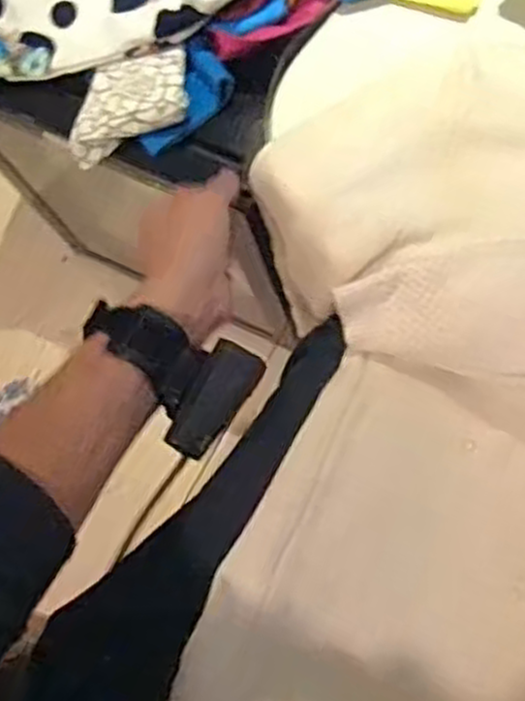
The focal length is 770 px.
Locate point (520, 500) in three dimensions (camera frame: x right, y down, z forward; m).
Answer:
(0.180, 0.104, 0.537)

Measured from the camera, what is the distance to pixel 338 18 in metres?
0.588

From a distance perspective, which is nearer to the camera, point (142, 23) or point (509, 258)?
point (509, 258)

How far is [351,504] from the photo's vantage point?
0.520 meters

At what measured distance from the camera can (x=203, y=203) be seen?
508 mm

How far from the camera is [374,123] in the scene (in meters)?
0.516

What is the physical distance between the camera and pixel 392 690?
493mm

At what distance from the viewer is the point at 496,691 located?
49.3 cm

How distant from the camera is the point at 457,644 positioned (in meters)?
0.506

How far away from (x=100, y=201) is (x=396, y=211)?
31.84 inches

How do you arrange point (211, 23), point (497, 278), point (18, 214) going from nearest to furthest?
point (497, 278), point (211, 23), point (18, 214)

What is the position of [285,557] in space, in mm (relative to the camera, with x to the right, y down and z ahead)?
(16, 125, 500)

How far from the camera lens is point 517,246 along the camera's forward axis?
494mm

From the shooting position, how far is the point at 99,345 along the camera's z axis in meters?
0.471

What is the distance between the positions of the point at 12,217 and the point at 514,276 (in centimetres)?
96.5

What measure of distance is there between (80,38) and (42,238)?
0.544m

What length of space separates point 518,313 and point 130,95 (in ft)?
1.293

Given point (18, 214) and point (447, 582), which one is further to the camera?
point (18, 214)

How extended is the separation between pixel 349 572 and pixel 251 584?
65 millimetres

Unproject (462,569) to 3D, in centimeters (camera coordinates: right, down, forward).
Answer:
(13.4, 14.4, 52.3)

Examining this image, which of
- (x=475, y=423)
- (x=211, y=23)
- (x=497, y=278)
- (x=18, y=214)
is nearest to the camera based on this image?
(x=497, y=278)

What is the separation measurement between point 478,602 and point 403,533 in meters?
0.064

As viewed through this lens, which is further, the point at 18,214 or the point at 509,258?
the point at 18,214
